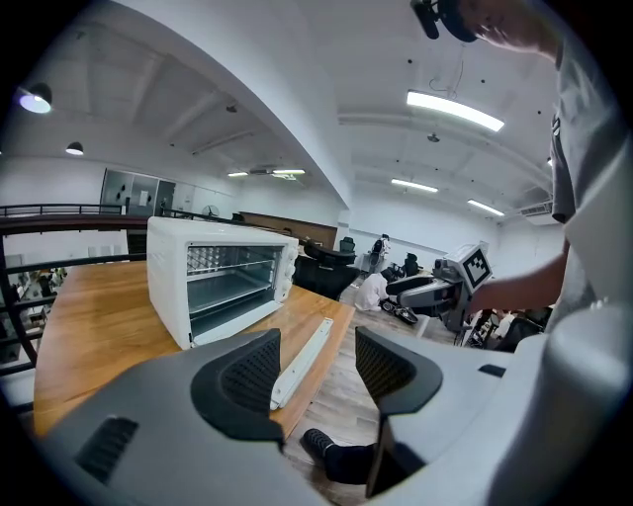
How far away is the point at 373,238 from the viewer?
489.5 cm

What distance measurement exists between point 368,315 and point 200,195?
23.811 feet

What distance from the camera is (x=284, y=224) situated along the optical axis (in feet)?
19.511

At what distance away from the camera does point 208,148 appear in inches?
158.31

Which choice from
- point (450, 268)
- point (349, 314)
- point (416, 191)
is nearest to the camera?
point (450, 268)

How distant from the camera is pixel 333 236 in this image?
5439 millimetres

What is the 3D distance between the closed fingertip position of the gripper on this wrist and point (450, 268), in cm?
28.7

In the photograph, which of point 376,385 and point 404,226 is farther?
point 404,226

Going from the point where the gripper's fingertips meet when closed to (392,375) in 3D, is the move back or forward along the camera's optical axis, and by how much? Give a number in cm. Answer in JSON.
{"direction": "back", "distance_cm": 5.7}

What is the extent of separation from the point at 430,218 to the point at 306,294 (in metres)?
5.363

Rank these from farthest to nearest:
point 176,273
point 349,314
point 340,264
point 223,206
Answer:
point 223,206
point 340,264
point 349,314
point 176,273

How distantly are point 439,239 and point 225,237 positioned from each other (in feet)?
18.986

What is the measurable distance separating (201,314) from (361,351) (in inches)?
16.77

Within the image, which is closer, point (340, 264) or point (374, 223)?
point (340, 264)

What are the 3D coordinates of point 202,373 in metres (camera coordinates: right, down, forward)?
(-0.045, 0.048, 0.042)

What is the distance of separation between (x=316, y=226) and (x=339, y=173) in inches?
96.77

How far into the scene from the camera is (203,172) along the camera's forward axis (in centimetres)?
494.8

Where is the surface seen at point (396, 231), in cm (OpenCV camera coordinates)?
(271.4, -78.8, 460.6)

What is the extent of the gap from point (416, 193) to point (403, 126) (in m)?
2.904

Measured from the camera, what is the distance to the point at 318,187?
17.508ft

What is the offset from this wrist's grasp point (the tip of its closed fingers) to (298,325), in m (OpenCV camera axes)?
(-0.065, 0.189, 0.372)

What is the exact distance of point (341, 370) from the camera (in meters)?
1.115

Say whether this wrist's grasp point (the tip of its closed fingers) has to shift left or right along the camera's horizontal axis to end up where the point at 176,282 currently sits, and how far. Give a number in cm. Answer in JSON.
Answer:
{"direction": "left", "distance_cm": 25.1}

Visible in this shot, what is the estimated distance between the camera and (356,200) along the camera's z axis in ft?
16.399

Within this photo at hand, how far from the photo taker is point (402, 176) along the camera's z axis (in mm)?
3882

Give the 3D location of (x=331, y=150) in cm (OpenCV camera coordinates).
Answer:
(34.5, -214.8, 268.3)

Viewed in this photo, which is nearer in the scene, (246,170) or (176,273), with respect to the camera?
(176,273)
